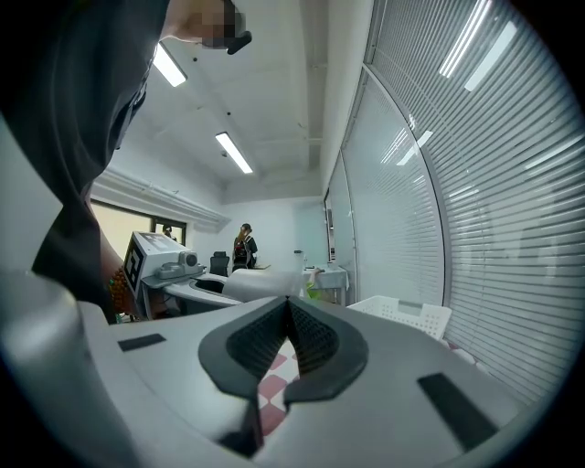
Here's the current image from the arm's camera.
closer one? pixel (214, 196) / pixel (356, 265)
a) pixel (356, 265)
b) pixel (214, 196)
a
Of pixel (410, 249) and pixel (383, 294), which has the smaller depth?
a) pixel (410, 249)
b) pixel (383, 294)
a
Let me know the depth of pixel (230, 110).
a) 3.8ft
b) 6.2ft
b
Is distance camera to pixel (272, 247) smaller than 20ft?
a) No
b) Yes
b
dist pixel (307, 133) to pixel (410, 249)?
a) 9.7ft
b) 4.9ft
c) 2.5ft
a
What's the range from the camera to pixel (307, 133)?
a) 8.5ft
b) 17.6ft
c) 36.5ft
a
